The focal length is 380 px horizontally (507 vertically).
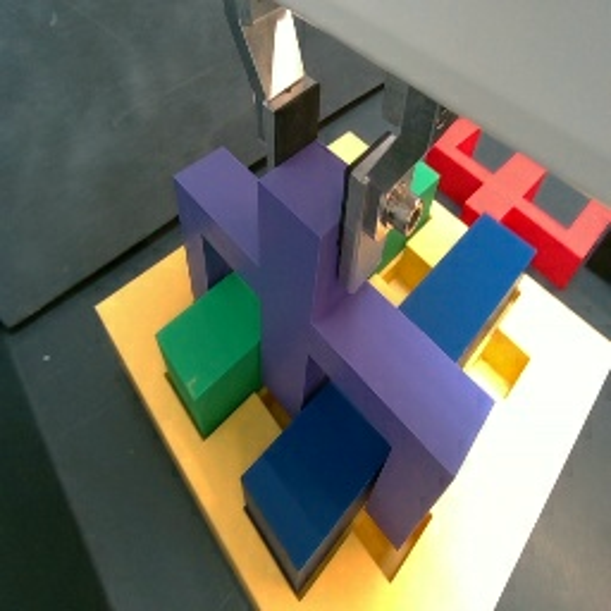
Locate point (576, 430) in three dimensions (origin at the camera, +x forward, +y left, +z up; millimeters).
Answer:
(201, -151, -50)

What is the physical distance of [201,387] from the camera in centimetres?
17.2

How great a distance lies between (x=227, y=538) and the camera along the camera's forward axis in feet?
0.557

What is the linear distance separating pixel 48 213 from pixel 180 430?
190 millimetres

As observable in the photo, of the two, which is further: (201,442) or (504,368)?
(504,368)

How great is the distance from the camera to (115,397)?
0.848 feet

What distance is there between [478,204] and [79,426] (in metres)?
0.341

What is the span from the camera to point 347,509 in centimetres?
14.8

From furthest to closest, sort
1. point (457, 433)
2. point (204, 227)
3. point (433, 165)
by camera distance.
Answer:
point (433, 165), point (204, 227), point (457, 433)

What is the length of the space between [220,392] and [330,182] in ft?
0.308

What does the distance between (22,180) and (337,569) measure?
0.296 m

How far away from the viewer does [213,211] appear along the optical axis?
0.172 m

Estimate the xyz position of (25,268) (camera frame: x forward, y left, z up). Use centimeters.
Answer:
(27.9, 20.6, 2.2)

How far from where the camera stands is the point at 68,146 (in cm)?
29.1

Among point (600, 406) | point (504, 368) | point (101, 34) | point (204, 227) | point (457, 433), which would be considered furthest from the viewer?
point (101, 34)

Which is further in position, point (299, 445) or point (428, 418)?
point (299, 445)

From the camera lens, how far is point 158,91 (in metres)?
0.325

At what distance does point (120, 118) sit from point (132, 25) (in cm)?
6.0

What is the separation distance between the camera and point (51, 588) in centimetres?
17.4

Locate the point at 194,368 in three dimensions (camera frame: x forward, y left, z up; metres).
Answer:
(0.177, 0.049, -0.022)

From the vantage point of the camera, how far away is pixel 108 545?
0.213 m

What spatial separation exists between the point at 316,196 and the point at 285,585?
12.4 centimetres

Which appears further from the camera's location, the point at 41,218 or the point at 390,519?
the point at 41,218
